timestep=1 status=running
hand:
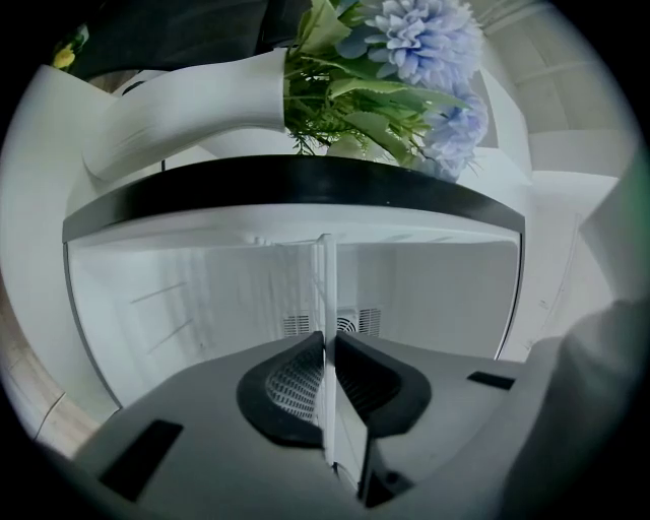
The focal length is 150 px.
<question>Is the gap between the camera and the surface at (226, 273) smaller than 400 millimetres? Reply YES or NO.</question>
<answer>YES</answer>
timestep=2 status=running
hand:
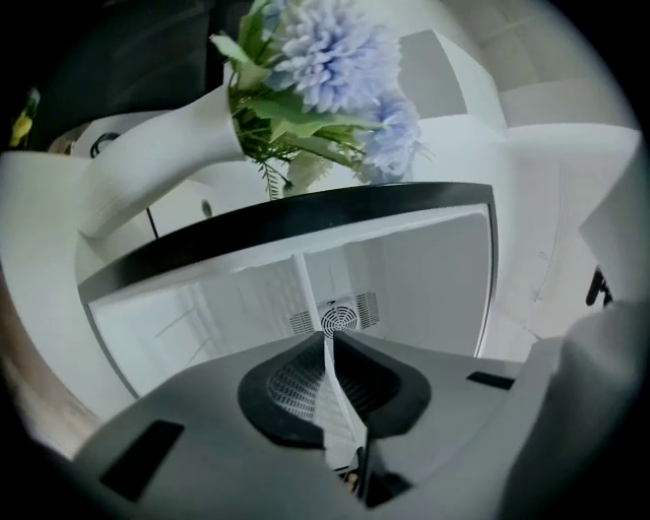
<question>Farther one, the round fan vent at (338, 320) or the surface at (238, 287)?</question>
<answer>The round fan vent at (338, 320) is further away.</answer>
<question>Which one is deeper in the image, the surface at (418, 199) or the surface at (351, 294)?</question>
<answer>The surface at (351, 294) is further.</answer>
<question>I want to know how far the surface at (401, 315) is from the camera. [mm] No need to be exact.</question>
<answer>I'd say 289 millimetres.</answer>
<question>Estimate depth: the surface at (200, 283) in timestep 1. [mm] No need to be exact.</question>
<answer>212 millimetres from the camera.</answer>
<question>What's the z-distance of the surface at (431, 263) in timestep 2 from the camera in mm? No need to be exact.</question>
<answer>Roughly 192 millimetres from the viewpoint.</answer>
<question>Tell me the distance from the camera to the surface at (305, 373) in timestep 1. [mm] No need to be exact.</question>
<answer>Depth: 80 millimetres.</answer>
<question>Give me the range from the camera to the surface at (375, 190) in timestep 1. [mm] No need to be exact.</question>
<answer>Depth: 56 millimetres.</answer>
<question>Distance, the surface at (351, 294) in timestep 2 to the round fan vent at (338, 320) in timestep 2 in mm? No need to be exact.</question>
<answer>It comes to 63 millimetres.</answer>
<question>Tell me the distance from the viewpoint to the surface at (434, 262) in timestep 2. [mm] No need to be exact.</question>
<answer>186 millimetres, roughly.</answer>
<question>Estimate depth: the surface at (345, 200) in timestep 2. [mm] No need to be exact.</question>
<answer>The camera is 78 millimetres from the surface at (345, 200) in timestep 2.</answer>
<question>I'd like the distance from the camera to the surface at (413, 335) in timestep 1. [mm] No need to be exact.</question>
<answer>I'd estimate 235 millimetres.</answer>
